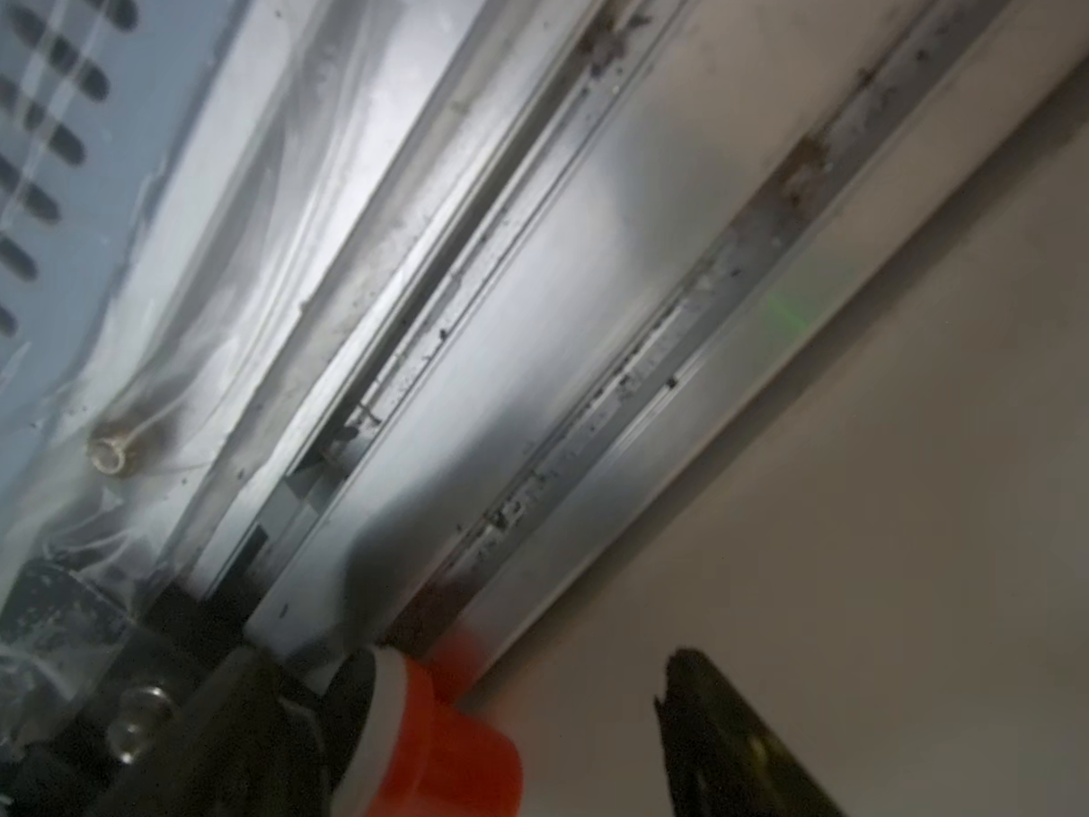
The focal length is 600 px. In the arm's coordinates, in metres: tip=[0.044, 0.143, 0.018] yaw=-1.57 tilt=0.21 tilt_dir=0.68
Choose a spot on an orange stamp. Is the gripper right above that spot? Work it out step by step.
Orange stamp: at (441, 775)
Going straight down, the gripper lands at: (480, 613)
Gap right in the image ≈ -0.004 m
Gap up in the image ≈ -0.016 m
Image right, in the arm's axes = (cos(yaw), sin(yaw)) = (cos(-1.57), sin(-1.57)) = (0.001, -1.000)
Image up, in the arm's axes = (-sin(yaw), cos(yaw)) = (1.000, 0.001)
Move = gap right × image right + gap up × image up = -0.004 × (0.001, -1.000) + (-0.016) × (1.000, 0.001) = (-0.016, 0.004) m
New position = tip + move = (0.044, 0.143) + (-0.016, 0.004) = (0.028, 0.147) m
Length of the move = √((-0.016)² + 0.004²) = 0.016 m
Lined up (within 0.02 m)? 0.016 < 0.02, so yes
